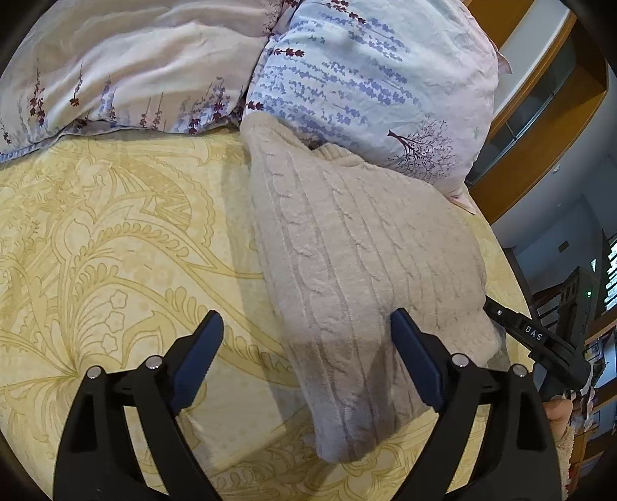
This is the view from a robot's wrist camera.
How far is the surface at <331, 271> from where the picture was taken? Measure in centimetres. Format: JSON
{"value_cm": 11.5}

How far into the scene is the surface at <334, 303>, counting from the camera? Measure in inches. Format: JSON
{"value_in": 4.2}

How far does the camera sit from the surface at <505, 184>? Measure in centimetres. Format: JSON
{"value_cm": 110.9}

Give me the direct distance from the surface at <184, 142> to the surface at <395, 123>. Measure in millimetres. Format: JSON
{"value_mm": 219}

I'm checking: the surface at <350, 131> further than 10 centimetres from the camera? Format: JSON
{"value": true}

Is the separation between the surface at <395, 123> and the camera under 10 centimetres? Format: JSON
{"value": false}

